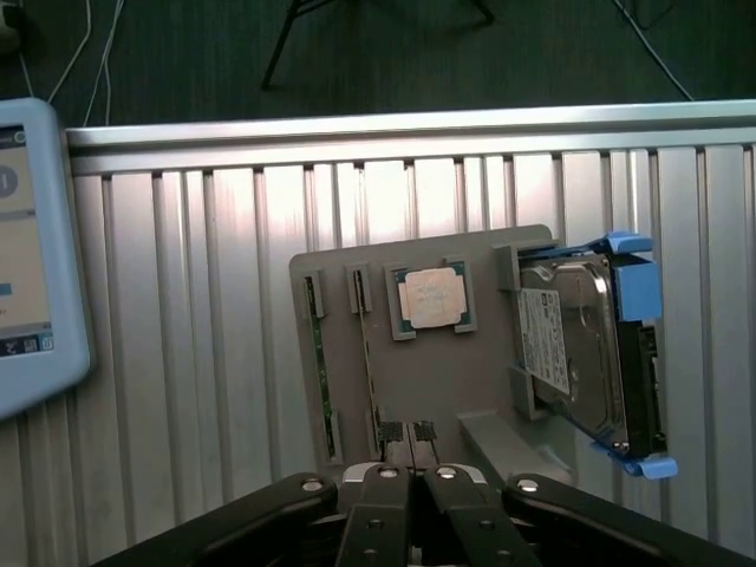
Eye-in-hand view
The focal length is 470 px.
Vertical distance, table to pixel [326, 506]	11 inches
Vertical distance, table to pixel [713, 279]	0 inches
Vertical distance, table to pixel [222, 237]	0 inches
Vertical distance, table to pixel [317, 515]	11 inches
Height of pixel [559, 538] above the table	11 inches
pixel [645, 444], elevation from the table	6 inches
